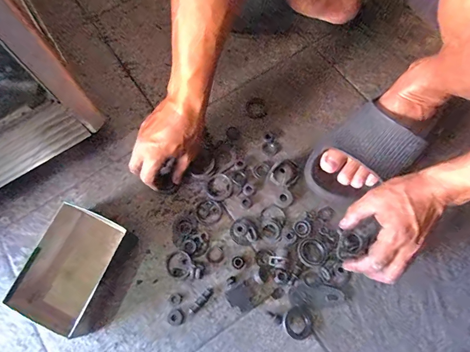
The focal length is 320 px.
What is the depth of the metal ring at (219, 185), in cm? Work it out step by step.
Opposite edges: (205, 187), (233, 187)
Actual span ≈ 4.2 cm
Apparent span = 233 - 205 = 28 px
Depth = focal length * actual span / apparent span = 320 * 4.2 / 28 = 48.0 cm
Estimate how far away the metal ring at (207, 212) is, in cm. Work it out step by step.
Opposite edges: (195, 212), (223, 212)
Actual span ≈ 4.1 cm
Apparent span = 223 - 195 = 28 px
Depth = focal length * actual span / apparent span = 320 * 4.1 / 28 = 46.9 cm
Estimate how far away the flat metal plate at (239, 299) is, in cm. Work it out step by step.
Opposite edges: (232, 286), (249, 311)
Actual span ≈ 3.9 cm
Apparent span = sqrt((249 - 232)^2 + (311 - 286)^2) = 30 px
Depth = focal length * actual span / apparent span = 320 * 3.9 / 30 = 41.6 cm
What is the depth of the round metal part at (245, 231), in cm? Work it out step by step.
Opposite edges: (229, 231), (257, 231)
Actual span ≈ 4.1 cm
Apparent span = 257 - 229 = 28 px
Depth = focal length * actual span / apparent span = 320 * 4.1 / 28 = 46.9 cm
